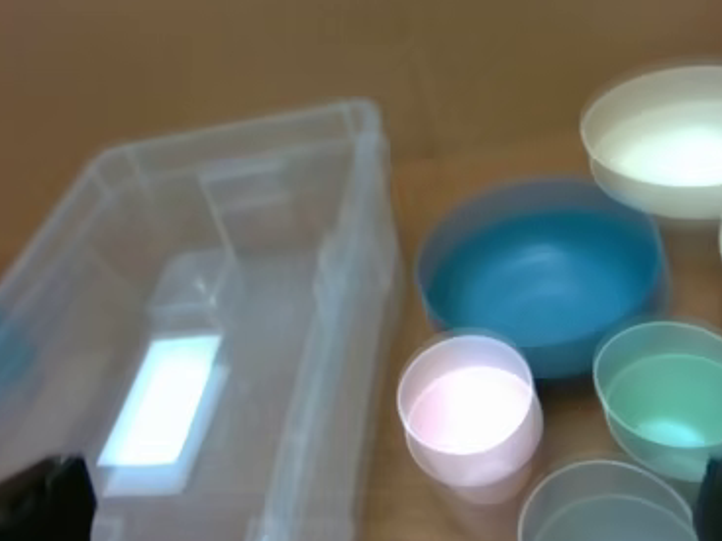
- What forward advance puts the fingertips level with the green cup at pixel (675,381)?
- About 22.7 cm, forward only.
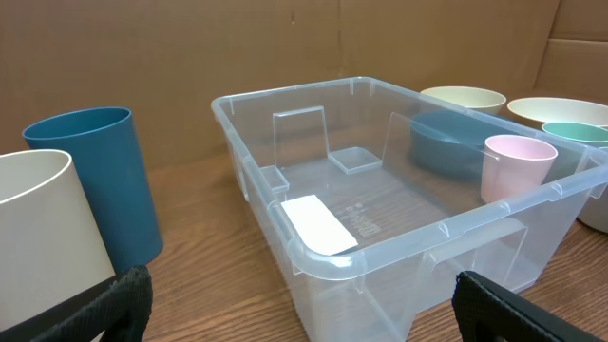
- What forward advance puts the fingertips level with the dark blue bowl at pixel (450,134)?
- About 29.9 cm, forward only.
